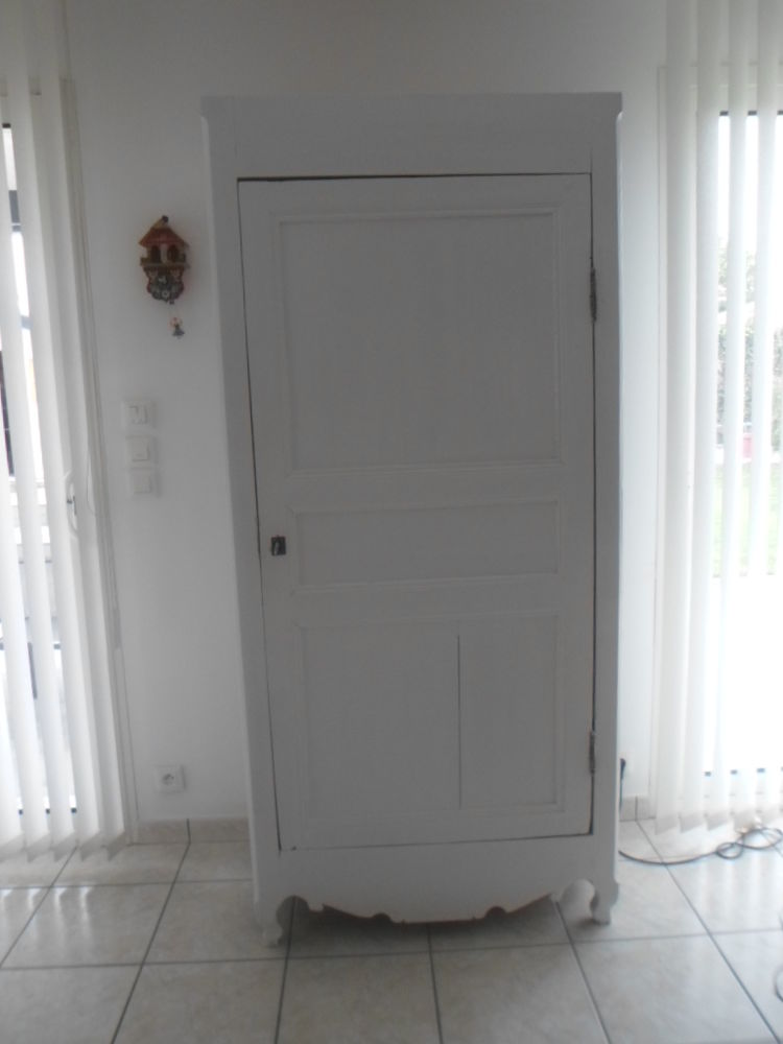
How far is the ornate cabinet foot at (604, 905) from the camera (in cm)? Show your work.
Opposite edges: (612, 879), (600, 925)
True size ~ 11.7 cm
Size in pixels = sqrt((612 - 600)**2 + (925 - 879)**2) = 48 px
Focal length ~ 780 px
Distance = focal length * true size / size in pixels = 780 * 11.7 / 48 = 190.1 cm
